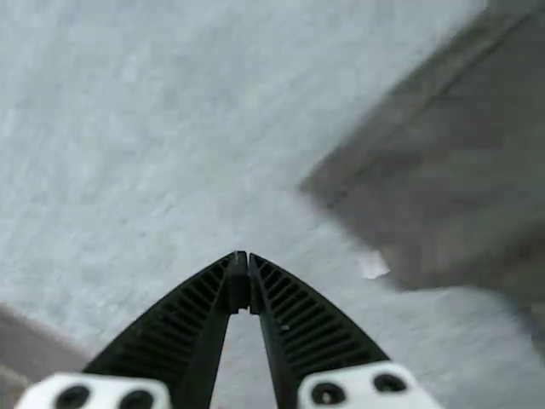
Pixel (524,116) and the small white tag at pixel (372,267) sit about 0.114 m from each other.
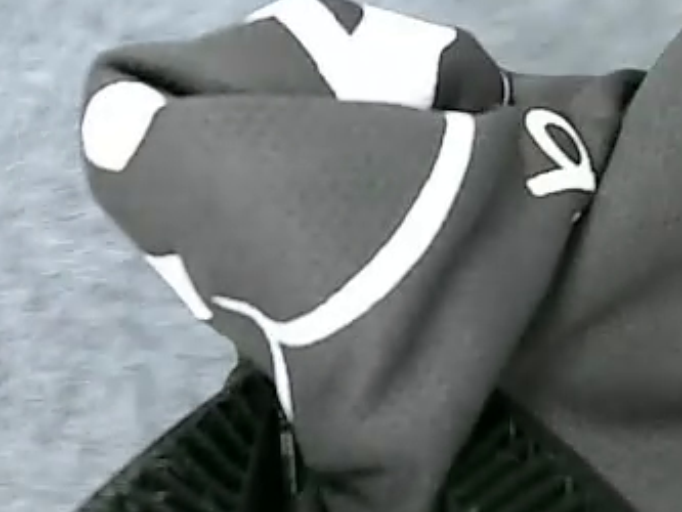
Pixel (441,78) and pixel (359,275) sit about 0.035 m from each other.
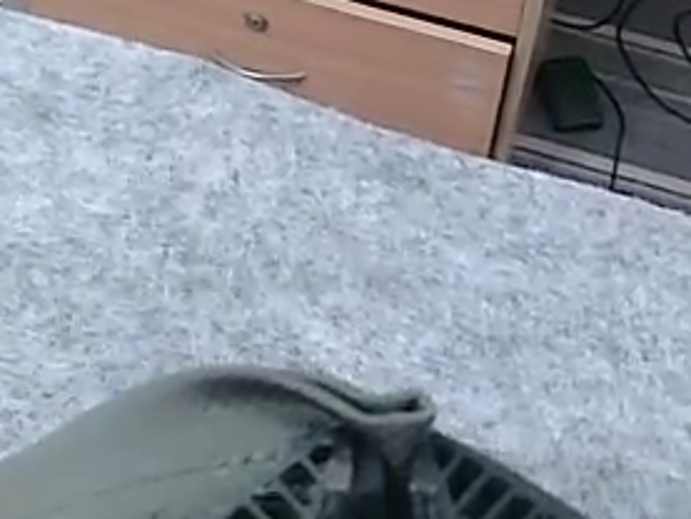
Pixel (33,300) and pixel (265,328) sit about 0.048 m from each other.
